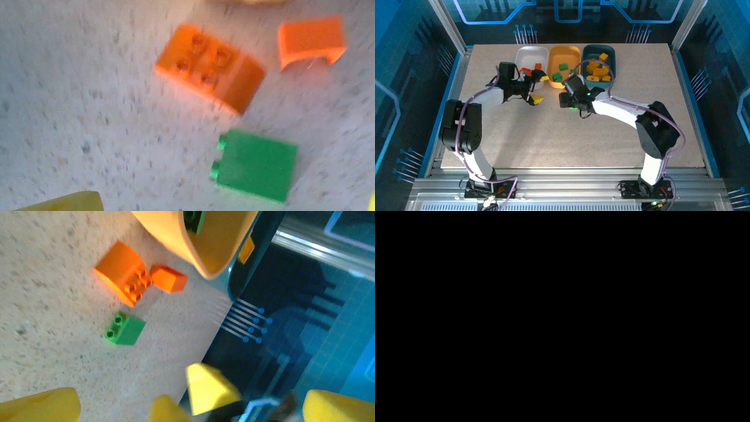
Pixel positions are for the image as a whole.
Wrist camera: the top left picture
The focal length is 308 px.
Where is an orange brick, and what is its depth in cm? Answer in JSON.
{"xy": [209, 67], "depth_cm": 17.2}
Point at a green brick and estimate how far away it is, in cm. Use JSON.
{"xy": [255, 166], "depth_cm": 16.3}
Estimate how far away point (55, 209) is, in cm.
7.7
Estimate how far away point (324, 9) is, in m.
0.19
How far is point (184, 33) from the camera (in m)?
0.18
